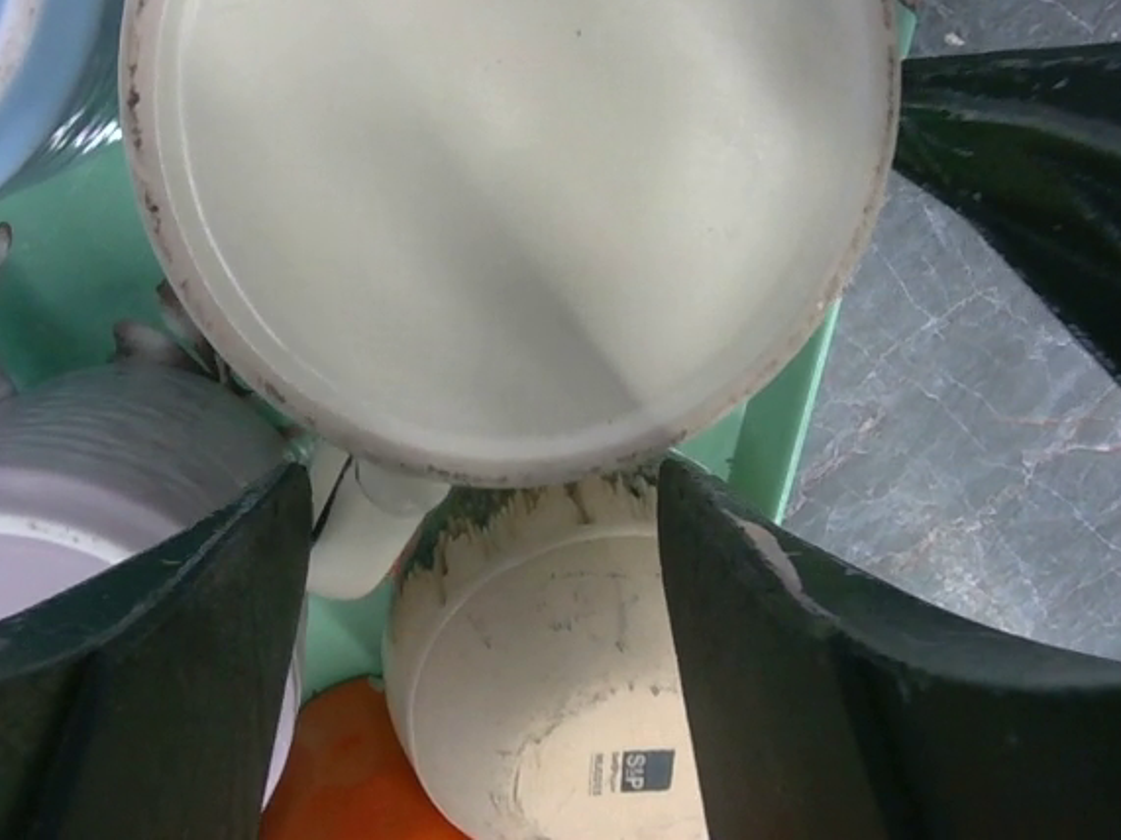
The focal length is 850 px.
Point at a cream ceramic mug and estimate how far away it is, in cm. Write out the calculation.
Position in the image: (511, 114)
Edges: (142, 203), (878, 203)
Apparent span = 878 - 142 = 736 px
True span ≈ 9.8 cm
Depth = focal length * true span / apparent span = 850 * 9.8 / 736 = 11.3 cm
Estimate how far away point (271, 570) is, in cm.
11.6
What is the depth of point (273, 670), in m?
0.116
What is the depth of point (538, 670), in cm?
16.4
